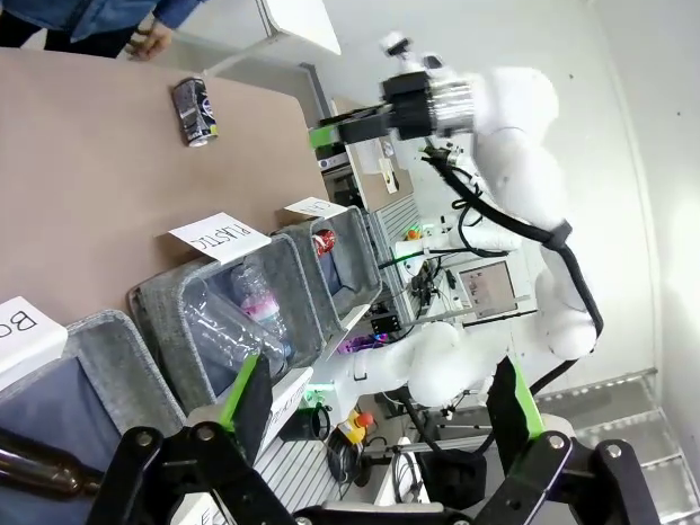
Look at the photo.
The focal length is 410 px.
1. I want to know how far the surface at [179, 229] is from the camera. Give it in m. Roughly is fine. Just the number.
0.54
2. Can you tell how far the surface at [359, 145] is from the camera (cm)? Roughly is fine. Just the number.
199
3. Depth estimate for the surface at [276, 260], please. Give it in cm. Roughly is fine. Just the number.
69
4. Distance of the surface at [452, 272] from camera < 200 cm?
No.
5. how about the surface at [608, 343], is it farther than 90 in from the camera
Yes.
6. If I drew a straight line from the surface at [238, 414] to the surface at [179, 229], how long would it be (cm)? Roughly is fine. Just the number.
48
